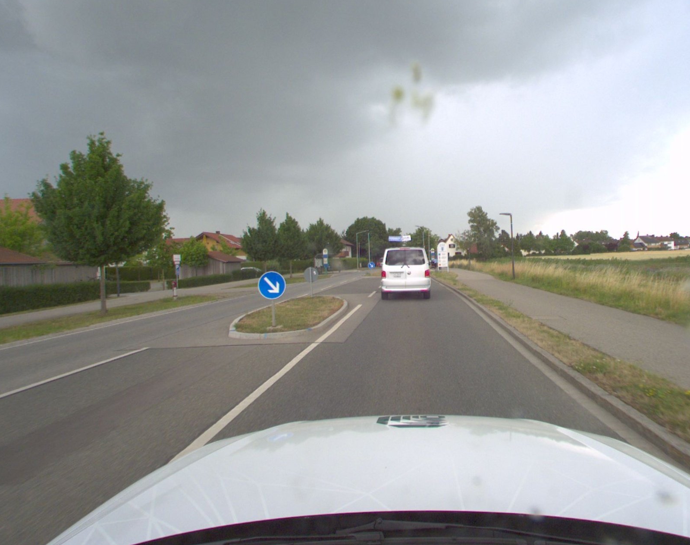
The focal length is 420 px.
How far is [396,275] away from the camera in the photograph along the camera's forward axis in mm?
14931

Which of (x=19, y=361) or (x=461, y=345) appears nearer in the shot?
(x=461, y=345)

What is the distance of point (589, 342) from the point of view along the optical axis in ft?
21.0

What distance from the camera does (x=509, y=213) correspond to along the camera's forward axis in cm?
2404

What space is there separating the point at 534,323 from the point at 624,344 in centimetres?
218

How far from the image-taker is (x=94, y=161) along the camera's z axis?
61.1ft

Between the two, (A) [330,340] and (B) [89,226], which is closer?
(A) [330,340]

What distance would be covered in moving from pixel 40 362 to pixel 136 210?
11685mm

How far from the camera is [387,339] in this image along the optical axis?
26.3 feet

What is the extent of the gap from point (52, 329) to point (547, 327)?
1477 centimetres

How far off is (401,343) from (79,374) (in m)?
4.93

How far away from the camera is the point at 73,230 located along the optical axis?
703 inches

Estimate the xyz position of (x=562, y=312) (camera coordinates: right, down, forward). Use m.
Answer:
(5.68, 1.04, 10.20)

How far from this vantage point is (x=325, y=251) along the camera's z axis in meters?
47.5

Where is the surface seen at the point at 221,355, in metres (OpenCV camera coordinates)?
(-1.97, 1.36, 7.40)

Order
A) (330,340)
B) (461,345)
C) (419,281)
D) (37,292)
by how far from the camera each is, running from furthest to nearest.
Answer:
(37,292)
(419,281)
(330,340)
(461,345)

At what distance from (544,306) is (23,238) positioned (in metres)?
28.9

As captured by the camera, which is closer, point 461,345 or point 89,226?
point 461,345

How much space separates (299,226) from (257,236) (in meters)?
9.21

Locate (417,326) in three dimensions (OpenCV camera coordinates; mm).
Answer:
(1710, 1198, 9364)

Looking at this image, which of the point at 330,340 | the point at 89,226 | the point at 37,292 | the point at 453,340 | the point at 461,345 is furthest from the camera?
the point at 37,292

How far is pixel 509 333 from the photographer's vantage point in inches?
316

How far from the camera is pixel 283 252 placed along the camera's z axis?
38720 mm
